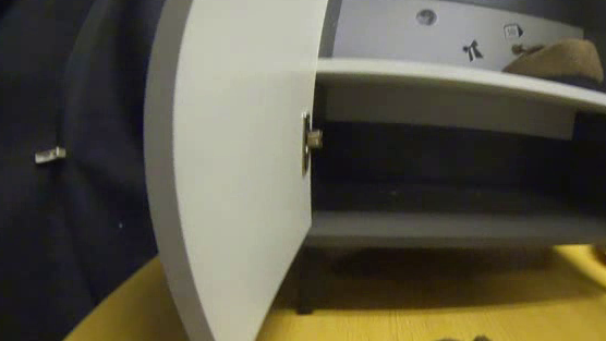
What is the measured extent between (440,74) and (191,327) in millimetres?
339

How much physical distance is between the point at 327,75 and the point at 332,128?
0.860ft

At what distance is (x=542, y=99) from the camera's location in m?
0.401

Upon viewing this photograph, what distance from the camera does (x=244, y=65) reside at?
0.182m

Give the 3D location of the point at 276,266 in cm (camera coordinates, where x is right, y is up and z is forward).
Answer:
(-2.3, -7.8, 25.4)

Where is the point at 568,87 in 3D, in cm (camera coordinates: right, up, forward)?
(28.8, 12.5, 30.7)

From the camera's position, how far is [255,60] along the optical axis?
0.645 feet

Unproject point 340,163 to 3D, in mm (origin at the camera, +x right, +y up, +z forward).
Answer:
(70, 13, 649)

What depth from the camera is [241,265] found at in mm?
189

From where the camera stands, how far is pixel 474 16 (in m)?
0.555

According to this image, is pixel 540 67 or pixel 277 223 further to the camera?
pixel 540 67

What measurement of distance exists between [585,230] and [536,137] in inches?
11.54

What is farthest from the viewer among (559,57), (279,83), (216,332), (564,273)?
(564,273)

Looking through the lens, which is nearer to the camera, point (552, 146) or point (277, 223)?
point (277, 223)

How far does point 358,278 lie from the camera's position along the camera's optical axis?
49.0 centimetres

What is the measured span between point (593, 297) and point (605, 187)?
8.52 inches

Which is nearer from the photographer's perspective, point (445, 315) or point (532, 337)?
point (532, 337)

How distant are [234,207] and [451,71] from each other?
0.917ft

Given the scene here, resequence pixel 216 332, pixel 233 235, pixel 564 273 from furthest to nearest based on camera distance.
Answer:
pixel 564 273
pixel 233 235
pixel 216 332

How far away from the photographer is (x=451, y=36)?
572 millimetres

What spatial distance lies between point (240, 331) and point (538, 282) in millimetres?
460

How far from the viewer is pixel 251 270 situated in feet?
0.669

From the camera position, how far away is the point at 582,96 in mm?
302
